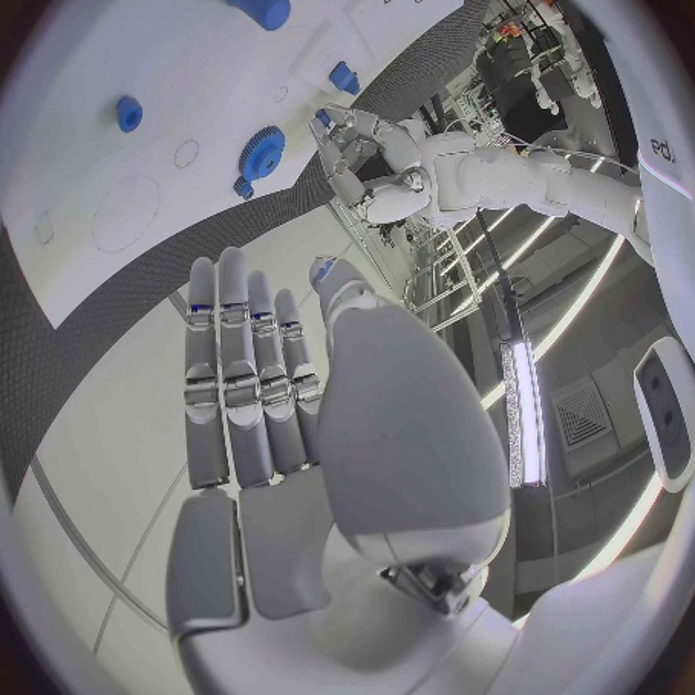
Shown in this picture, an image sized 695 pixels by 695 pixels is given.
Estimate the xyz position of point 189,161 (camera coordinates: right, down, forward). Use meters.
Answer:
(-0.138, -0.129, 0.119)

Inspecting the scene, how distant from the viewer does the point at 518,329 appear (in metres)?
0.538

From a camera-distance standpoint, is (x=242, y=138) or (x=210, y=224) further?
(x=210, y=224)

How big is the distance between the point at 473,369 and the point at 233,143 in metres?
2.462

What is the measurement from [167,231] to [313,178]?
34.9 cm

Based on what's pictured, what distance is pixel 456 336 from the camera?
7.584 feet

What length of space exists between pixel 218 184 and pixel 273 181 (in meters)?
0.125

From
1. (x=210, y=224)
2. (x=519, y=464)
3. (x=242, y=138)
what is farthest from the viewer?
(x=519, y=464)

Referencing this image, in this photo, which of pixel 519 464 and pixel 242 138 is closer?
pixel 242 138

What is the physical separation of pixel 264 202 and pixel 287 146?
0.383ft

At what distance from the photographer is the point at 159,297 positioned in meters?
0.233

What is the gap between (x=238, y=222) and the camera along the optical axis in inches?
11.78

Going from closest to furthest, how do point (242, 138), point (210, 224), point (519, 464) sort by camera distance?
point (242, 138) → point (210, 224) → point (519, 464)

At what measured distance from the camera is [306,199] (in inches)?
19.87

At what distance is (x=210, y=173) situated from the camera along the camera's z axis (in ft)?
0.508

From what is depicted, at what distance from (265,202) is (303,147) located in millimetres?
112

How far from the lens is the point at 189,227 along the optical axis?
19.0 cm

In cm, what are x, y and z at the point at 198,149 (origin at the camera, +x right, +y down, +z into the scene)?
(-12.9, -13.7, 11.8)

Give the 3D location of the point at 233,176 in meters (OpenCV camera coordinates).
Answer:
(-0.135, -0.162, 0.190)

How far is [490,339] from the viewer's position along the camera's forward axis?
204.7cm

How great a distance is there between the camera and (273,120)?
16.2cm

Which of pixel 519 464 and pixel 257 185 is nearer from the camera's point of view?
pixel 257 185

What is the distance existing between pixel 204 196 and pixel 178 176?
0.055m
